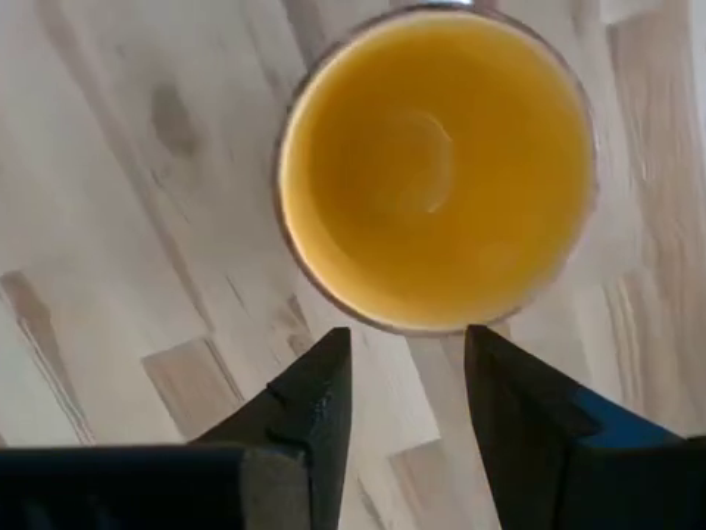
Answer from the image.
Q1. Tell me the sideways offset of the yellow mug @ [437, 149] relative to the end effector.
A1. Right by 2.1 centimetres

Q2. I need the approach-axis distance from the fingertips to the yellow mug @ [437, 149].
A2. 11.8 centimetres

